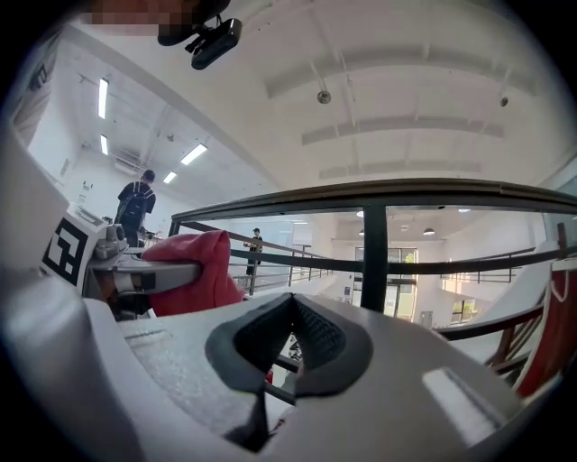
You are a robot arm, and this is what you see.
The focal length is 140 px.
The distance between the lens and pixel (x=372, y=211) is 328 millimetres.
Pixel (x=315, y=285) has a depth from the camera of 3917 millimetres.
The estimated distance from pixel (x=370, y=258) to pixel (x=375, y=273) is 40 millimetres.
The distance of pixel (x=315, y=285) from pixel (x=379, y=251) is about 4020 millimetres.
